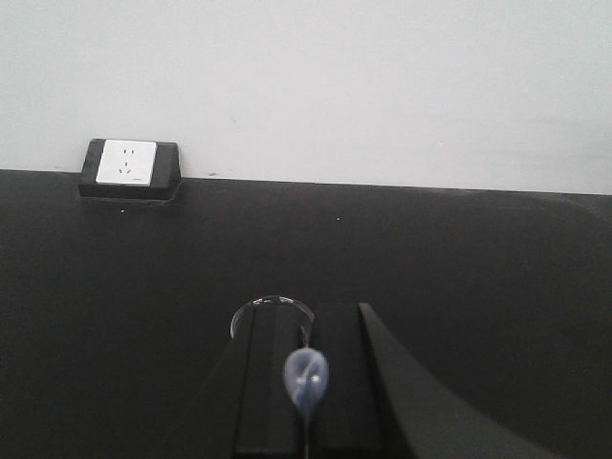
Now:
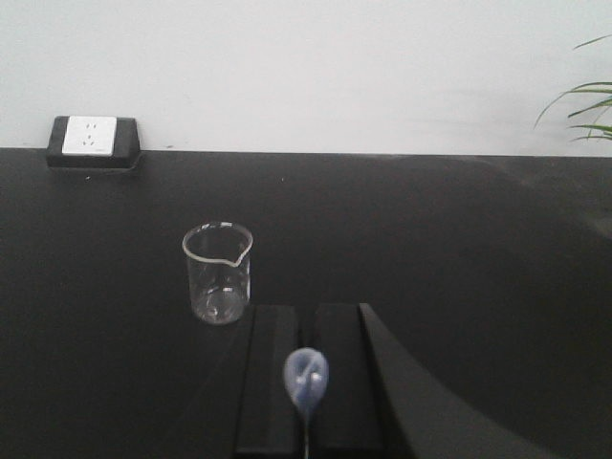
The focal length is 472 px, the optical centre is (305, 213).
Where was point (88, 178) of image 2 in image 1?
[123, 211]
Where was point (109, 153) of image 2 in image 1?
[147, 183]
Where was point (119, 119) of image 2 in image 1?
[159, 144]
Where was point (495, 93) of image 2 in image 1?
[589, 123]
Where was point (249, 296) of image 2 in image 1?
hidden
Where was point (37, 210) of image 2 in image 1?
[64, 252]
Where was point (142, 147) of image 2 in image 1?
[183, 174]
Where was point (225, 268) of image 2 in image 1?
hidden
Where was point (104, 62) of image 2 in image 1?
[145, 82]
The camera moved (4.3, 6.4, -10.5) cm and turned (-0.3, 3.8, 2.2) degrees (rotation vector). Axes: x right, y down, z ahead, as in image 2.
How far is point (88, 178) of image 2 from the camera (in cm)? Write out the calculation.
In image 1: (123, 211)
Lens distortion: small
Corrected for the turn = (123, 211) rotated by (0.3, -3.8, -2.2) degrees = (86, 216)
Shift in y = 216 − 178 = 38 px
Pixels from centre = 216 − 213 = 3 px
Depth = (focal length × move down − pixels from centre × move ahead) ÷ shift = (472 × 6.4 − 3 × (-10.5)) ÷ 38 = (3020.8 − (-31.5)) ÷ 38 = 3052.3 ÷ 38 = 80.3 cm
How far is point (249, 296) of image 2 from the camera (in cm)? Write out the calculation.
In image 1: hidden, so can't triangulate
Depth by eye ≈ 53.9 cm
